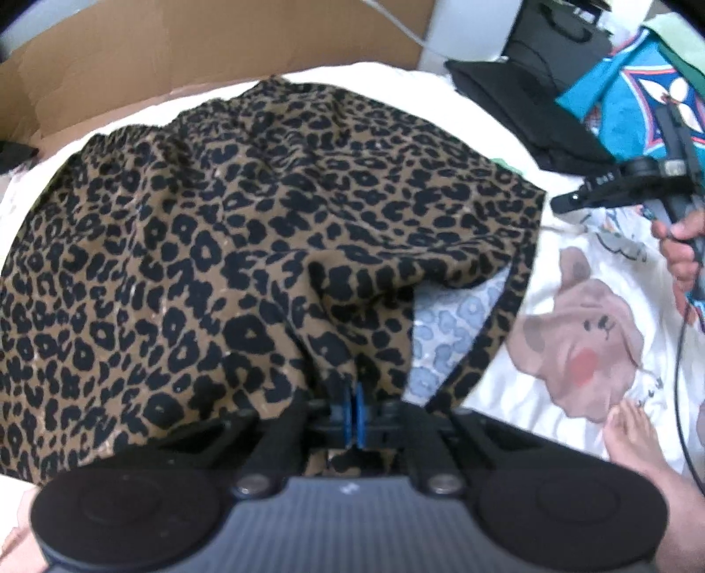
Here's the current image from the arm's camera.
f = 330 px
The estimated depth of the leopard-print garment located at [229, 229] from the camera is 217mm.
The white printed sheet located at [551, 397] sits 210mm from the camera.
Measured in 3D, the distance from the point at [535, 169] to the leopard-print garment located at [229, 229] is 384mm.
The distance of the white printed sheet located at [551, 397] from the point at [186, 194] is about 331mm.
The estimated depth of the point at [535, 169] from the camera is 356mm.
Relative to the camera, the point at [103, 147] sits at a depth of 252mm.
